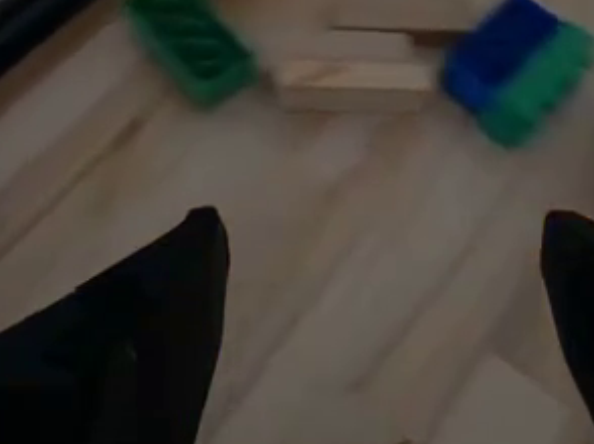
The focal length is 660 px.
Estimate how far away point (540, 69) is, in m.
0.309
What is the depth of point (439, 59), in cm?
34.0
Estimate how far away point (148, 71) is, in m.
0.318
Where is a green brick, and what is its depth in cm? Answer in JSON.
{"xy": [192, 37], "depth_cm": 30.5}
